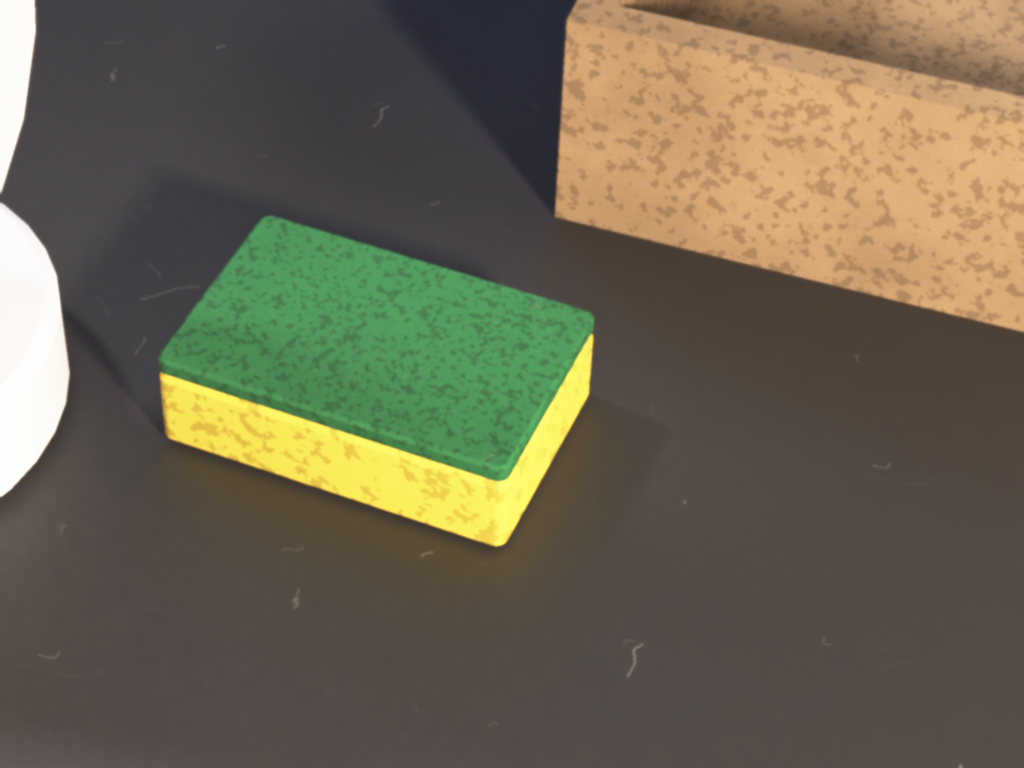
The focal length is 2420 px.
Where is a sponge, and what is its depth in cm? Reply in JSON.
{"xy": [378, 378], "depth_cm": 65.1}
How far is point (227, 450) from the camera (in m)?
0.667
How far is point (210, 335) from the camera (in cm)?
66.1
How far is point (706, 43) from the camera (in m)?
0.691
